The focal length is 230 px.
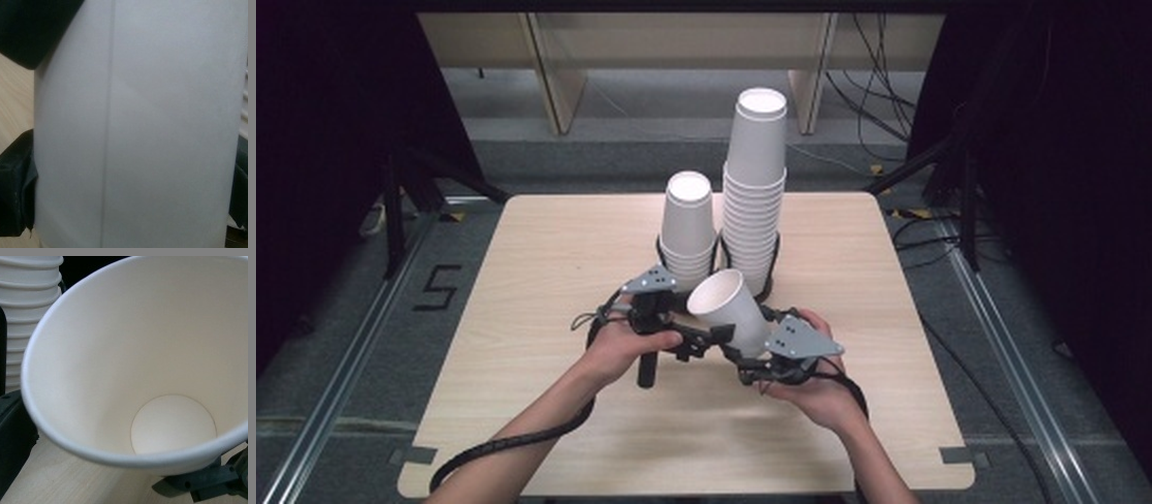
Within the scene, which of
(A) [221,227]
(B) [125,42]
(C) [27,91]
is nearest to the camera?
(B) [125,42]

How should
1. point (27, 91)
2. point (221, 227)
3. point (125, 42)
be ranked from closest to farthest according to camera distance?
1. point (125, 42)
2. point (221, 227)
3. point (27, 91)

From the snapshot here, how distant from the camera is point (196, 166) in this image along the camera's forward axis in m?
0.060

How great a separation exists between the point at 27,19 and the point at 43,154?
0.117ft

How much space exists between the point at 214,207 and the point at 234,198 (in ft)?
0.048

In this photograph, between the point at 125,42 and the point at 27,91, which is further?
the point at 27,91

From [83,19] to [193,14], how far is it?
0.025 metres

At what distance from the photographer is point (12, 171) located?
0.060 metres

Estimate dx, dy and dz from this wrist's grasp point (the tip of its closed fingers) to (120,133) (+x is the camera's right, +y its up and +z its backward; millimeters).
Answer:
(-1, 4, 59)

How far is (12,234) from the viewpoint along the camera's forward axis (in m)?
0.064

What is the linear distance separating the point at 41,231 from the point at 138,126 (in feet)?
0.153

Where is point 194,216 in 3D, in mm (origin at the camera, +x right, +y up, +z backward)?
(19, -25, -63)

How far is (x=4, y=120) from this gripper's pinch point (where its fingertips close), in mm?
210

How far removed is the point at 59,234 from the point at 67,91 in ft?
0.135

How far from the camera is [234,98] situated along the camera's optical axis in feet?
0.208

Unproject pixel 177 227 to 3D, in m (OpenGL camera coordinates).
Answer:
(0.014, -0.028, -0.061)

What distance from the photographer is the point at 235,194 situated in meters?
0.077

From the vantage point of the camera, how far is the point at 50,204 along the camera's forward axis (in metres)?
0.064

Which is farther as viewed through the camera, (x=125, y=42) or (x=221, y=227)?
(x=221, y=227)

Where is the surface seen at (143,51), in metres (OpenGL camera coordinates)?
(0.004, 0.016, -0.050)

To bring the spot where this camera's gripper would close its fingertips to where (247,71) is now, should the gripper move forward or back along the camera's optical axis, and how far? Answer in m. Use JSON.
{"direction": "forward", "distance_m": 0.062}

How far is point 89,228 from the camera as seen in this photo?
60 mm

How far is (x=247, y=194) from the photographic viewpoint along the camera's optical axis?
71mm

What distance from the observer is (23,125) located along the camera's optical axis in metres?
0.266

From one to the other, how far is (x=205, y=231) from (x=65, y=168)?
0.044 meters

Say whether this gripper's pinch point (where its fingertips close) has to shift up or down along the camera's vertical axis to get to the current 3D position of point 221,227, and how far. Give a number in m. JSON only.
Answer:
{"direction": "down", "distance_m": 0.026}
